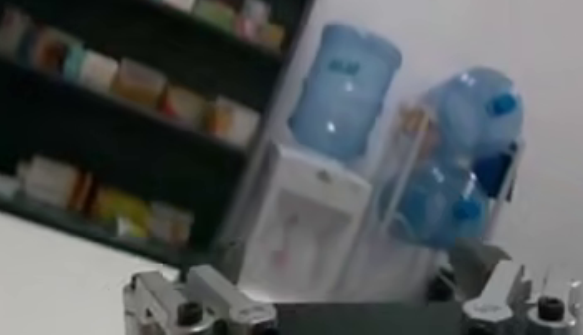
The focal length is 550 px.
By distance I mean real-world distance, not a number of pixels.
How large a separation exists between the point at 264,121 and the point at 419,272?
2.683 feet

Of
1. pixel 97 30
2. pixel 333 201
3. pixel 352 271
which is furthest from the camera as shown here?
pixel 352 271

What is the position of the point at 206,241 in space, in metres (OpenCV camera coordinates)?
(-0.280, 0.243, 1.876)

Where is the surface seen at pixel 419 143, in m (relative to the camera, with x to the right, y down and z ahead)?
(0.388, -0.074, 1.640)

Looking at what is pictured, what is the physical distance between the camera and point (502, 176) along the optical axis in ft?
5.563

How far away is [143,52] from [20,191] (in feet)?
1.848

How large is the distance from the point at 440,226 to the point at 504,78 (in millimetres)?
478

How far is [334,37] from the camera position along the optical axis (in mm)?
1605

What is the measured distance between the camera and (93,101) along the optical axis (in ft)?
5.843

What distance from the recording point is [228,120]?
64.32 inches

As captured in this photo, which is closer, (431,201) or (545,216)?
(431,201)

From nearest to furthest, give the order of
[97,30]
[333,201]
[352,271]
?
[333,201] < [97,30] < [352,271]

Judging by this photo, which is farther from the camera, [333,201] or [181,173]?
[181,173]

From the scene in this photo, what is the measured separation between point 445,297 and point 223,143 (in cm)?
91.0

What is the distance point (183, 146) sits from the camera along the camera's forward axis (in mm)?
1842

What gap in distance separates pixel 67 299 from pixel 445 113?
4.501ft

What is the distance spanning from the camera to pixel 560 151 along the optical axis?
206.2 cm

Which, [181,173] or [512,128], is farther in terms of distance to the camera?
[181,173]

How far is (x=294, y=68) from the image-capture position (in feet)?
6.116

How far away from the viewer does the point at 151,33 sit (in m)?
1.798

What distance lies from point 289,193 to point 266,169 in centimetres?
14.6

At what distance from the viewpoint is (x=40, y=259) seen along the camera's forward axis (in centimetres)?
51.6

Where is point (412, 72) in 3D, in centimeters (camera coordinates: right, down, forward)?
(44.0, -34.5, 194.3)
